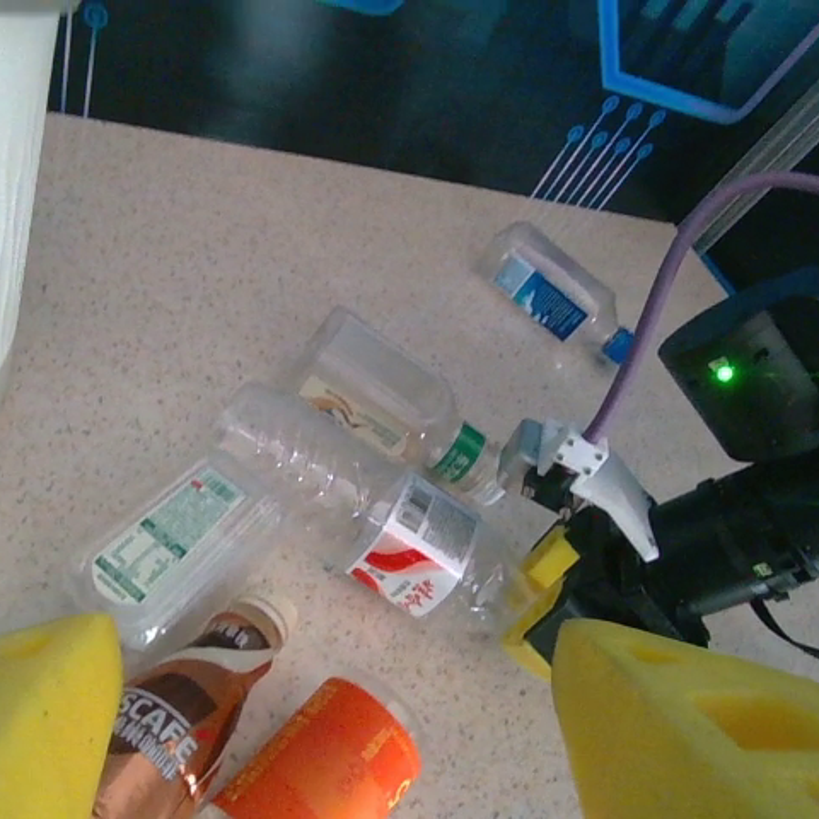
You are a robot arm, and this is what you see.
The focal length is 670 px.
Q1. The red-and-white label: which way does the brown-label bottle have to move to get there, right or left?
A1. right

Q2. In this photo, would you say the red-and-white label is down or up from the brown-label bottle?
A2. up

Q3. After the gripper moves 25 cm in its pointing direction, are the fingertips beyond the point level with the brown-label bottle? Reply YES or NO.
A3. YES

